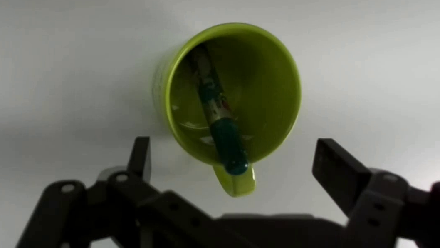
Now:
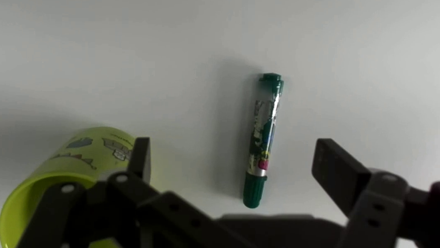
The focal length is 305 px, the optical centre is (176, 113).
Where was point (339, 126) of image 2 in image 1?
[407, 85]
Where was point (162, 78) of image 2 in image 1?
[274, 9]
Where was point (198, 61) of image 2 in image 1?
[308, 0]
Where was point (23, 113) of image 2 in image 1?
[134, 14]
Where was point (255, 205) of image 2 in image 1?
hidden
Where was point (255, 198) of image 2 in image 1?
hidden
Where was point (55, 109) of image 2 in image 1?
[168, 17]
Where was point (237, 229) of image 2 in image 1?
on the gripper
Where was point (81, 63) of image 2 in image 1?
out of view
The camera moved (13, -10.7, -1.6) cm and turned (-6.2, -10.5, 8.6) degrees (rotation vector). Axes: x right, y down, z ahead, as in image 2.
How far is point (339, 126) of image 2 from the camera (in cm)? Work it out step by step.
Match in image 1: (407, 85)
Lens distortion: small
Corrected for the turn = (407, 85) rotated by (6.2, 10.5, -8.6) degrees = (507, -4)
Disparity in x = 507 - 339 = 168 px
Pixels from centre = 507 - 176 = 331 px
Depth = (focal length * move right - pixels from centre * move ahead) / disparity = (305 * 13 - 331 * (-1.6)) / 168 = (3965 - (-529.6)) / 168 = 4494.6 / 168 = 26.8 cm
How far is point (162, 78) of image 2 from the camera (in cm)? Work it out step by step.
Match in image 1: (274, 9)
Lens distortion: small
Corrected for the turn = (274, 9) rotated by (6.2, 10.5, -8.6) degrees = (325, -59)
Disparity in x = 325 - 162 = 163 px
Pixels from centre = 325 - 176 = 149 px
Depth = (focal length * move right - pixels from centre * move ahead) / disparity = (305 * 13 - 149 * (-1.6)) / 163 = (3965 - (-238.4)) / 163 = 4203.4 / 163 = 25.8 cm
